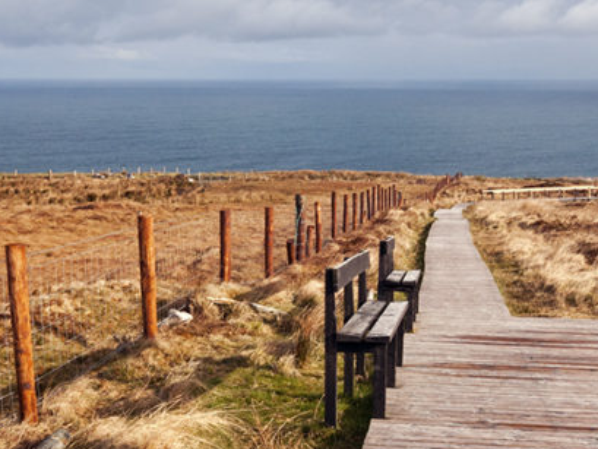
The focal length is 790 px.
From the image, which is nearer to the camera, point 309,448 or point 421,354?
point 309,448

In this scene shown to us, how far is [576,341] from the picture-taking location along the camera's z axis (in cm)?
941

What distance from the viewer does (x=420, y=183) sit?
191 feet

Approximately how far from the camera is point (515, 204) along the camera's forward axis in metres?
36.0

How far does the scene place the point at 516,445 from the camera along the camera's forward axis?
596cm

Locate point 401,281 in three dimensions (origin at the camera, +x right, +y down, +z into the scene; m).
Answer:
(1.22, 0.70, 9.40)

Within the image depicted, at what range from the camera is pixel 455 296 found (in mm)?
12793

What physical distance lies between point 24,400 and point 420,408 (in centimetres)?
374

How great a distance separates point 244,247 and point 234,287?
7.87 m

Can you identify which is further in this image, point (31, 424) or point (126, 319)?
point (126, 319)

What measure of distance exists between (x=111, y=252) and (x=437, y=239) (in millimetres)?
8692

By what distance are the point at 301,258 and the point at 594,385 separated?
11154mm

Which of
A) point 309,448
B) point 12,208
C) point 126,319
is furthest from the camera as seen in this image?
point 12,208

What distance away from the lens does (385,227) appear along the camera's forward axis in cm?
2429

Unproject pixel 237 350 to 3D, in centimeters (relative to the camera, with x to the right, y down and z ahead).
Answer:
(-79, 162, 991)

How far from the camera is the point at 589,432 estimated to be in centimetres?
629

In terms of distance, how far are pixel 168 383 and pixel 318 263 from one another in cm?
901

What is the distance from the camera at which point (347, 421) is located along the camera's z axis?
7114 mm

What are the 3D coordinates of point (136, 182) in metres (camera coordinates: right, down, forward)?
(-9.55, -2.39, 46.34)

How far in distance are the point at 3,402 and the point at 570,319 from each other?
7.41 meters

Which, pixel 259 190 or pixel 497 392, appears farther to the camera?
pixel 259 190

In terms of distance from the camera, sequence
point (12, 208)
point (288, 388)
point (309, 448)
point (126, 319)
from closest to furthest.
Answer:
point (309, 448)
point (288, 388)
point (126, 319)
point (12, 208)

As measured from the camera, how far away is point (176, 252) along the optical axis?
20.2 meters
